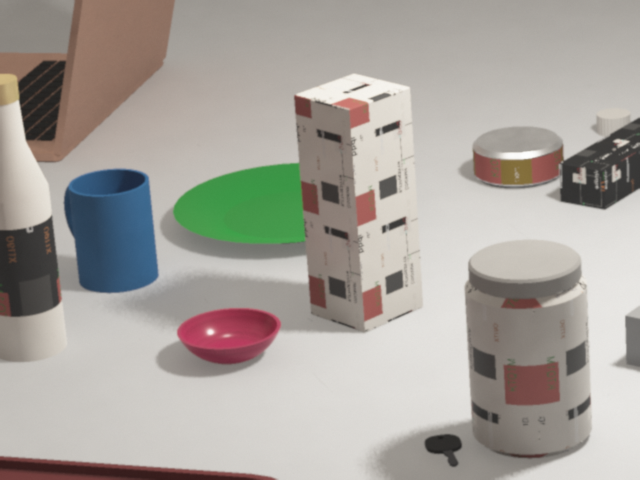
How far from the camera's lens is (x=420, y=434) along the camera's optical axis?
1.864 m

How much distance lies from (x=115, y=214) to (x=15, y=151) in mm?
170

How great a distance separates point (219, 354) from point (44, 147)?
594 mm

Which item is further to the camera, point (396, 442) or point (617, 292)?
point (617, 292)

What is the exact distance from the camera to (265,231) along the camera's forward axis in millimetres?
2271

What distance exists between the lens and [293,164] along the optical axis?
2399 millimetres

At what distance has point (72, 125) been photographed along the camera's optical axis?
251.1 cm

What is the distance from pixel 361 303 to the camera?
6.693 ft

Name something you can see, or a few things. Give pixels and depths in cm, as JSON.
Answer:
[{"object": "mug", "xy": [112, 230], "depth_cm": 214.8}, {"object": "can", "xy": [517, 157], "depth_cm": 232.6}]

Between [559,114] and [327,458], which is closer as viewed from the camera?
[327,458]

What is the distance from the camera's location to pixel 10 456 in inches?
73.97

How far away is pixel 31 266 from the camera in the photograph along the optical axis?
2.016m

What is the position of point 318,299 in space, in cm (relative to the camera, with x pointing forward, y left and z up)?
(207.9, 0.1, -4.9)

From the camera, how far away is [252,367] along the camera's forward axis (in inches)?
78.75

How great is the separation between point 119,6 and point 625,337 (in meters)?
0.780

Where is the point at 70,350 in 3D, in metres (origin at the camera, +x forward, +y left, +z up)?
(2.059, 0.204, -0.090)

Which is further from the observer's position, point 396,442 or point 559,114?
point 559,114

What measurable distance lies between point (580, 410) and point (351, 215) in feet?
0.978
